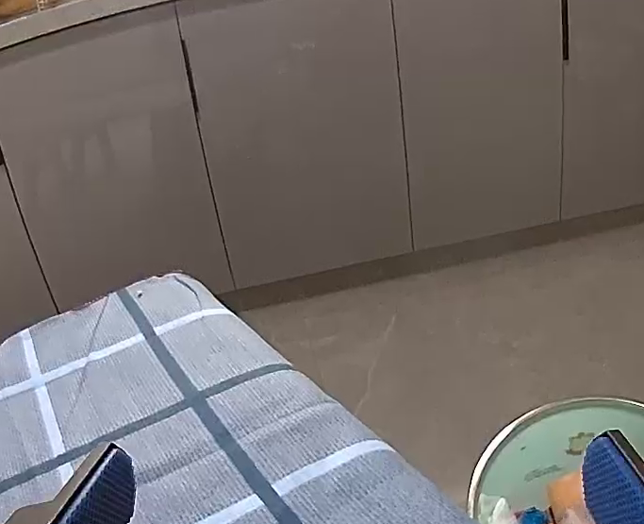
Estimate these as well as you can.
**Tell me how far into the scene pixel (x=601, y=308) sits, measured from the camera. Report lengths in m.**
1.195 m

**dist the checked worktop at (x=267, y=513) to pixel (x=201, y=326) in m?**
0.206 m

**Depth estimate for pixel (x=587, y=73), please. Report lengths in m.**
1.225 m

